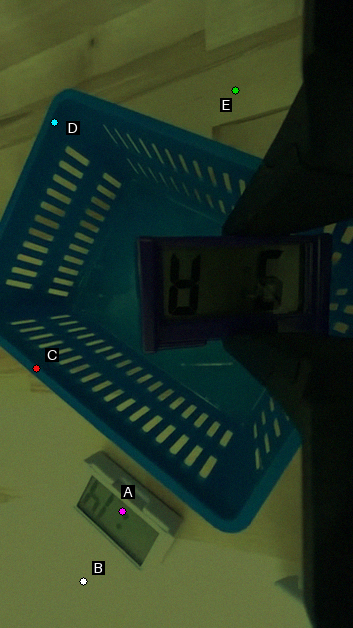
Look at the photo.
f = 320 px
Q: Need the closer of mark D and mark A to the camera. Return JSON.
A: {"result": "mark D"}
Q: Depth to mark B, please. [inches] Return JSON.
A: {"result_in": 7.4}
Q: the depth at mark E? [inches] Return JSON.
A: {"result_in": 6.6}
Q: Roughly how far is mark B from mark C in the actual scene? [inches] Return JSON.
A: {"result_in": 5.8}
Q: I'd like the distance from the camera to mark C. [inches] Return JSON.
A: {"result_in": 5.3}
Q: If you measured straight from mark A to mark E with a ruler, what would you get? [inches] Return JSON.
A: {"result_in": 9.1}
